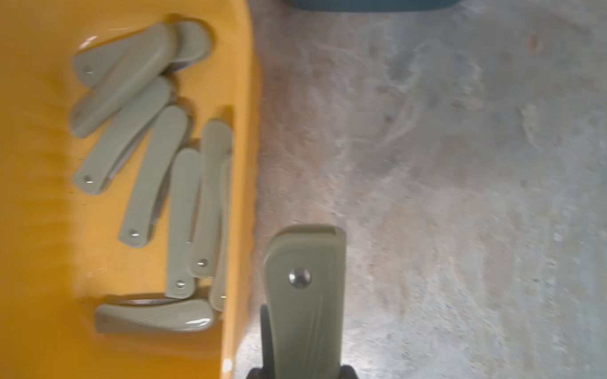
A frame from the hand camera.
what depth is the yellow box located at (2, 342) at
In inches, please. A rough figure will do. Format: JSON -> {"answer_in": 8}
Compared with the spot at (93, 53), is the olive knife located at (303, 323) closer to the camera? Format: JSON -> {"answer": true}
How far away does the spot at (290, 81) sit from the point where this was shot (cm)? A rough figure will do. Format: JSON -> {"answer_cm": 21}
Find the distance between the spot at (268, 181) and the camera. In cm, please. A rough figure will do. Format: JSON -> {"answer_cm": 21}
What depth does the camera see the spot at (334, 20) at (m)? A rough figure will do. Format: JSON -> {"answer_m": 0.20}
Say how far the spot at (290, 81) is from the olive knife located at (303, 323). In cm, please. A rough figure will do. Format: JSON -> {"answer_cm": 16}
